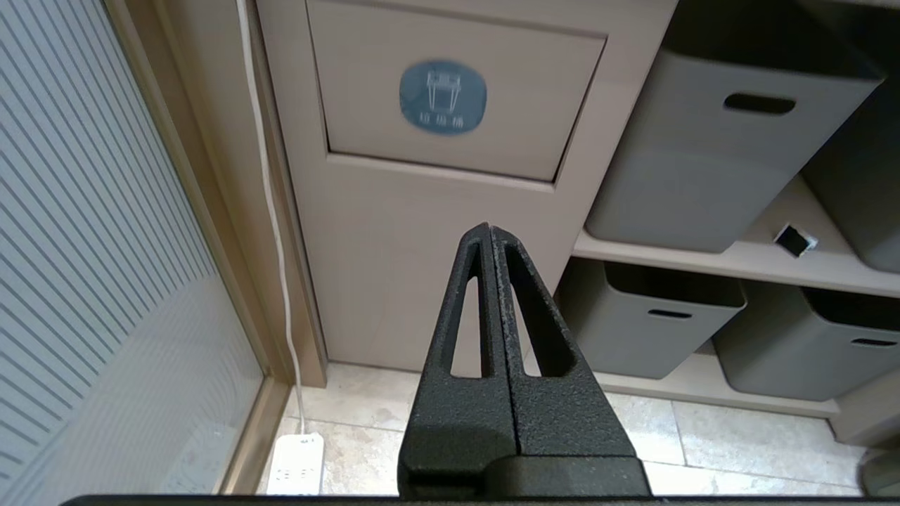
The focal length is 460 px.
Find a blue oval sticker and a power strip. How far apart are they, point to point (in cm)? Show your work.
Blue oval sticker: at (441, 86), depth ≈ 51.4 cm
Power strip: at (298, 457), depth ≈ 86.4 cm
Difference across the image ≈ 63.3 cm
Depth difference = 86.4 - 51.4 = 35.0 cm
Distance = sqrt(difference across the image^2 + depth difference^2) = sqrt(63.3^2 + 35.0^2) = 72.3 cm
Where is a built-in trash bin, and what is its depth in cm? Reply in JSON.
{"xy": [642, 311], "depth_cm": 82.1}
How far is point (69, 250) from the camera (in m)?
0.38
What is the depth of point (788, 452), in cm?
97.4
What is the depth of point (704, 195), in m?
0.62
